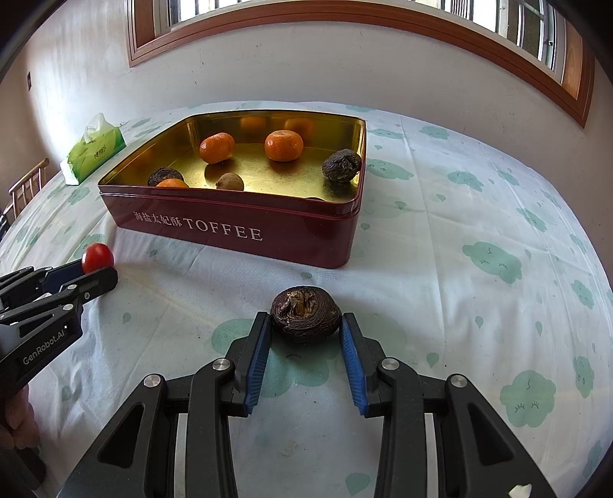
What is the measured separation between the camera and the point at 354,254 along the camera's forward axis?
6.40 inches

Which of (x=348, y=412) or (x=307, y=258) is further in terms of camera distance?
(x=307, y=258)

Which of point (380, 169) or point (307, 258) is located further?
point (380, 169)

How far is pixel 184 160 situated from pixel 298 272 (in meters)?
0.235

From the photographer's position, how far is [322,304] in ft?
0.380

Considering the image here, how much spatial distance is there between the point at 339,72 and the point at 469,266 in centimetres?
55.6

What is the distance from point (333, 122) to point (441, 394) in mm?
267

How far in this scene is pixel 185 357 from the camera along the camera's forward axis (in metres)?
0.113

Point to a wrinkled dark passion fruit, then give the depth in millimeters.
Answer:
[305, 313], 113 millimeters

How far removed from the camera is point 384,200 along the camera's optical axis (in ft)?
0.670

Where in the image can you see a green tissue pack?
(96, 151)

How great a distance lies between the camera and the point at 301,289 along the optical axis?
0.398 ft

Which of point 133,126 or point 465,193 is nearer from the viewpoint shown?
point 465,193

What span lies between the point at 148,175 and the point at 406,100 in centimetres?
57.6

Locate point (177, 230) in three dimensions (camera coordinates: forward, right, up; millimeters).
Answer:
(162, -98, 23)

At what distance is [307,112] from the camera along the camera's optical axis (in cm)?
23.2

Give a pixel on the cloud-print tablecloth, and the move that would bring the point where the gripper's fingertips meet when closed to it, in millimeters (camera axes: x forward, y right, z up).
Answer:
(479, 230), offset (56, 170, 66)

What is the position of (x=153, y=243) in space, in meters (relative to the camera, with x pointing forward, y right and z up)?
(0.169, -0.128, 0.014)

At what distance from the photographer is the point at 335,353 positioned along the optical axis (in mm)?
119

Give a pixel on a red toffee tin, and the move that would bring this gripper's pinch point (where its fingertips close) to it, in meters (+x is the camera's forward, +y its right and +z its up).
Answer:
(237,230), offset (0.017, -0.045, 0.056)

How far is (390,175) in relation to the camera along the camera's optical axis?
0.236 metres
